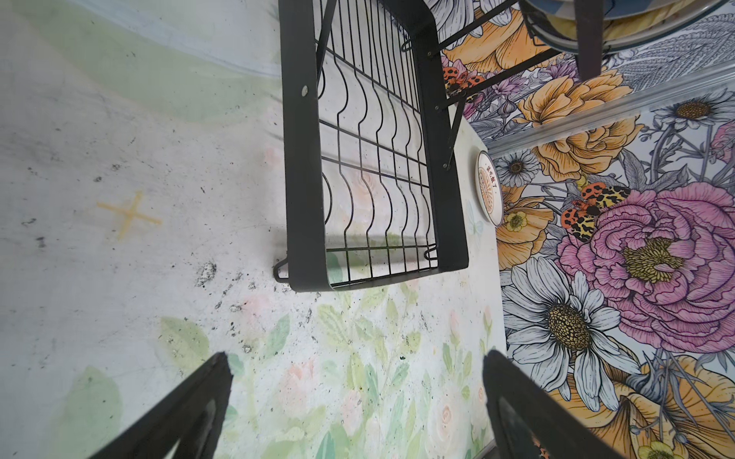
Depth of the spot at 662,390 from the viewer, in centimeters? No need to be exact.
53
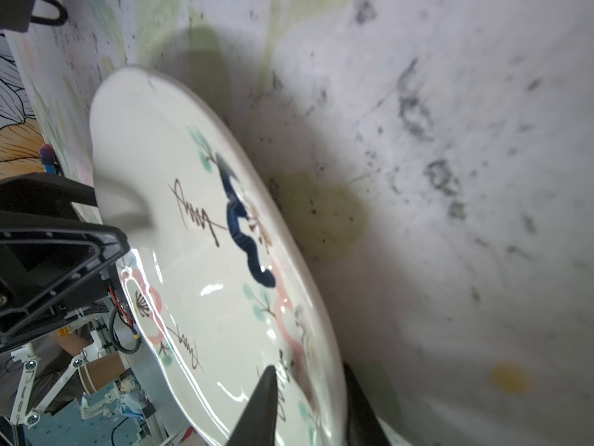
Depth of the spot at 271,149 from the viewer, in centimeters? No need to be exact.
8
